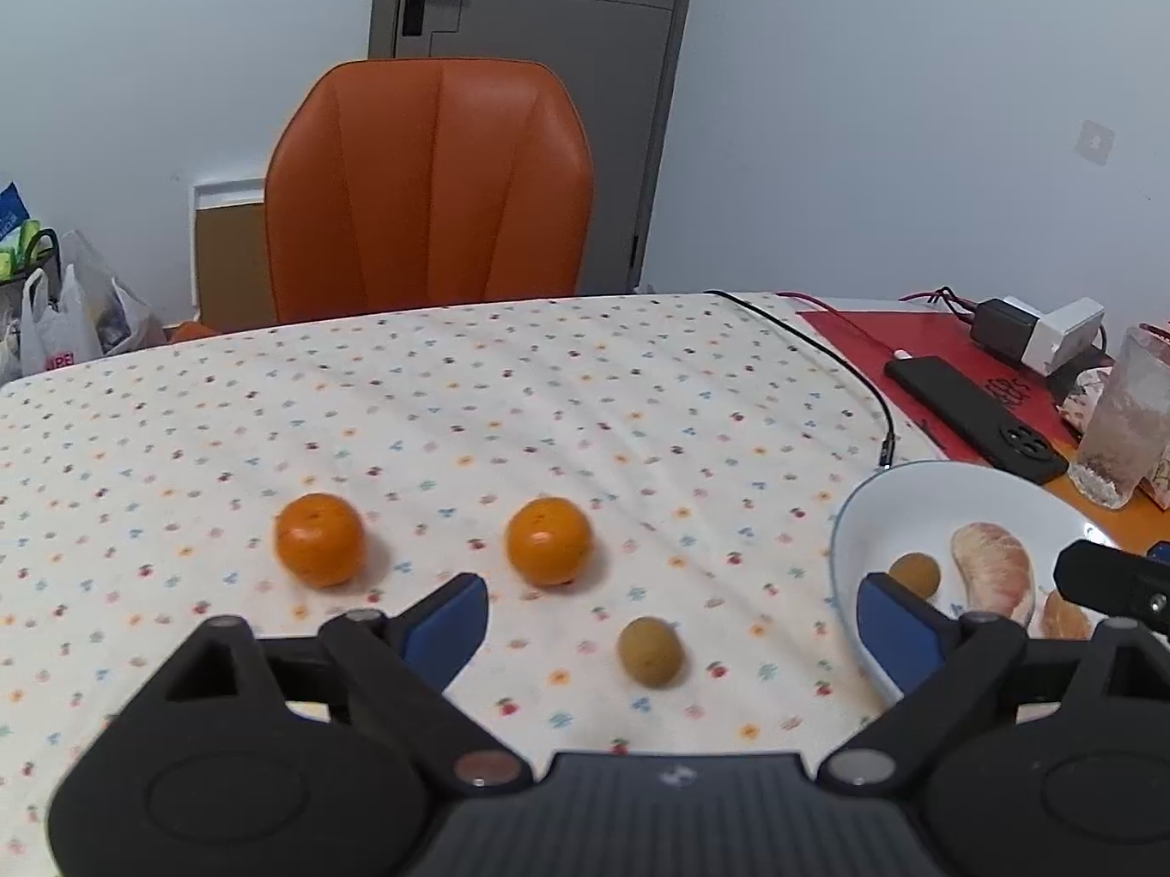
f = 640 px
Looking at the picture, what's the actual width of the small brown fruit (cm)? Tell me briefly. The small brown fruit: about 2.6 cm.
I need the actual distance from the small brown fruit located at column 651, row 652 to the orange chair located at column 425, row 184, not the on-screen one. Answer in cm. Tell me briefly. approx 84.8 cm
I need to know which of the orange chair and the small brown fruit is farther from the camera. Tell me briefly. That's the orange chair.
